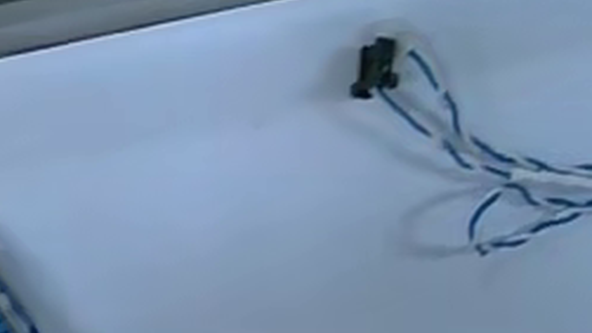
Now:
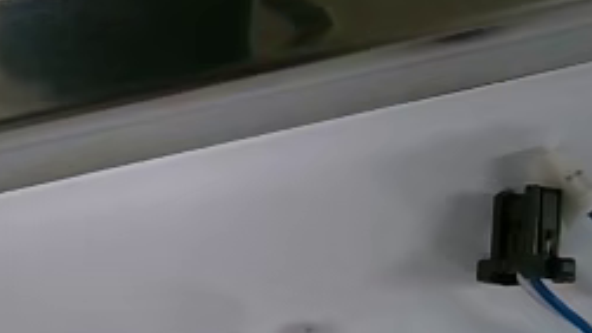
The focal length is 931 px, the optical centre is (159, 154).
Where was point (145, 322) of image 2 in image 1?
[157, 120]
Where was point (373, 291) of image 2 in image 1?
[290, 103]
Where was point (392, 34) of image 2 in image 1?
out of view
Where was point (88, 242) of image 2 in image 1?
[126, 70]
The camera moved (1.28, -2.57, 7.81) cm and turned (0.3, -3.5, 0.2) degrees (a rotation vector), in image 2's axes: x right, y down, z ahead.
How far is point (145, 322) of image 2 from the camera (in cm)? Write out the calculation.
In image 1: (157, 120)
Lens distortion: small
With the camera's turn undone = (157, 120) rotated by (-0.3, 3.5, -0.2) degrees = (214, 125)
Parallax in y = 125 - 322 = -197 px
Pixels from centre = 125 - 154 = -29 px
Depth = (focal length * move down - pixels from centre * move ahead) / parallax = (931 * (-2.57) - (-29) * 7.81) / (-197) = (-2392.67 - (-226.49)) / (-197) = -2166.18 / (-197) = 11.0 cm
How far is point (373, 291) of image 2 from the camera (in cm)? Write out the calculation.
In image 1: (290, 103)
Lens distortion: small
With the camera's turn undone = (290, 103) rotated by (-0.3, 3.5, -0.2) degrees = (348, 107)
Parallax in y = 107 - 291 = -184 px
Pixels from centre = 107 - 154 = -47 px
Depth = (focal length * move down - pixels from centre * move ahead) / parallax = (931 * (-2.57) - (-47) * 7.81) / (-184) = (-2392.67 - (-367.07)) / (-184) = -2025.6 / (-184) = 11.0 cm
